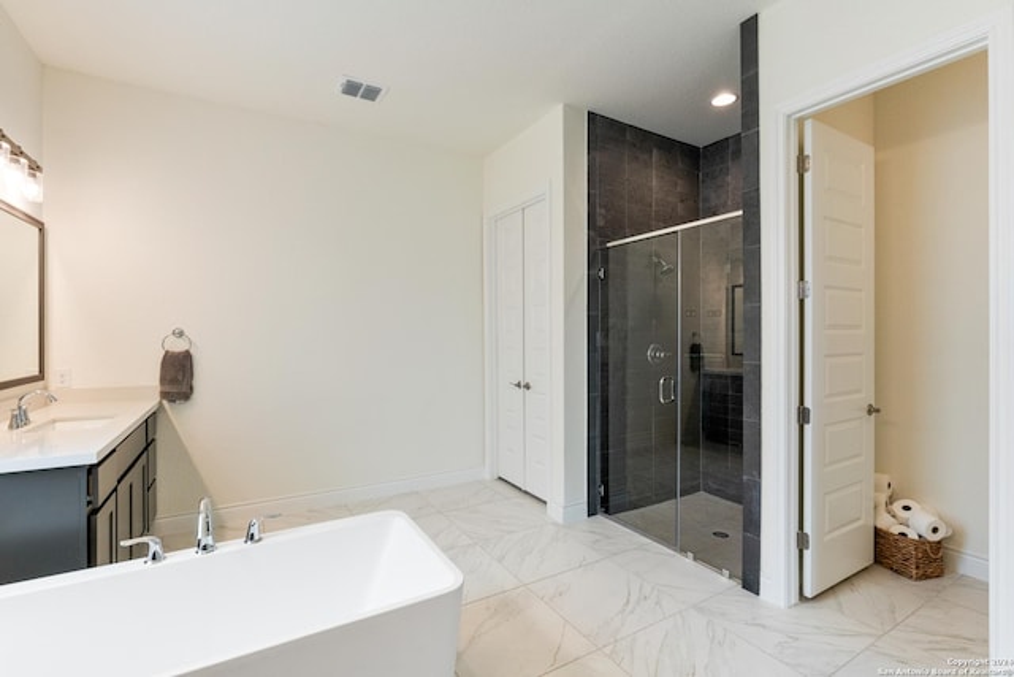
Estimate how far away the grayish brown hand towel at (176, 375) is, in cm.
307.4
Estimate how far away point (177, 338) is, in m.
3.152
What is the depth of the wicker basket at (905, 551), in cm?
251.4
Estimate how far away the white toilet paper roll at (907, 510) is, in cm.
267.8
